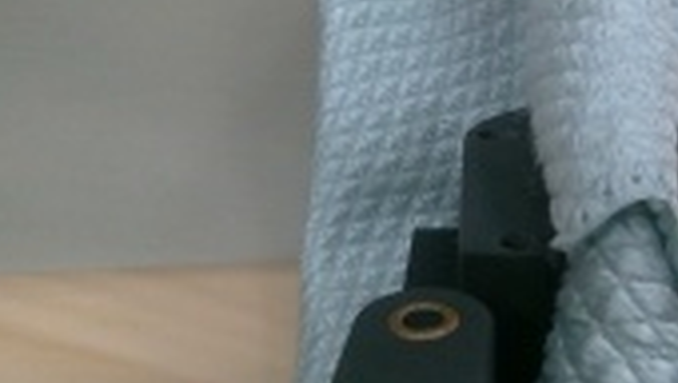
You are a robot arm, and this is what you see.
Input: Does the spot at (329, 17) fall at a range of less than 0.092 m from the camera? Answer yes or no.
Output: no
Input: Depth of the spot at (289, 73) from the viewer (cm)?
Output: Close to 11.5 cm.
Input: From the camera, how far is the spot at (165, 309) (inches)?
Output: About 4.6 in.
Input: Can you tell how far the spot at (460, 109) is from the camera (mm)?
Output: It's 101 mm away.
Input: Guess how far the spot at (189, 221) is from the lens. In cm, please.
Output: Approximately 12.2 cm.
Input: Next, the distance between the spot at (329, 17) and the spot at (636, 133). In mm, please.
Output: roughly 49 mm
